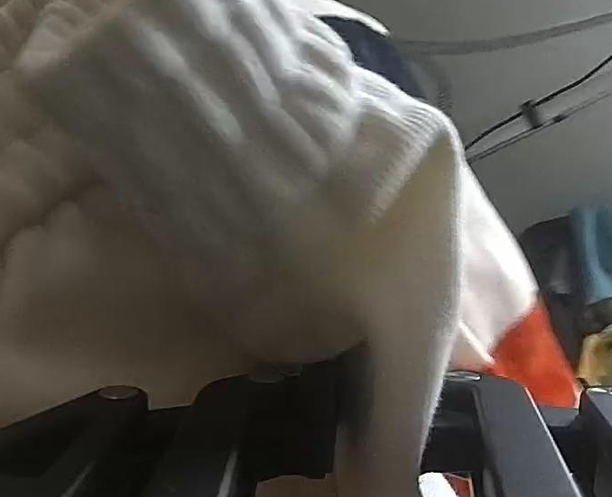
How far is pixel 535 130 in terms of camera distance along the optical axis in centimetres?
130.3

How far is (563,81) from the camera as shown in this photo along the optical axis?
1365mm

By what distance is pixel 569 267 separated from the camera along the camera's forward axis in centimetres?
126.0

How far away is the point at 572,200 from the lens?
4.844 feet

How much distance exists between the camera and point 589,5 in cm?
132.2

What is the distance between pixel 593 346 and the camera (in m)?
1.196
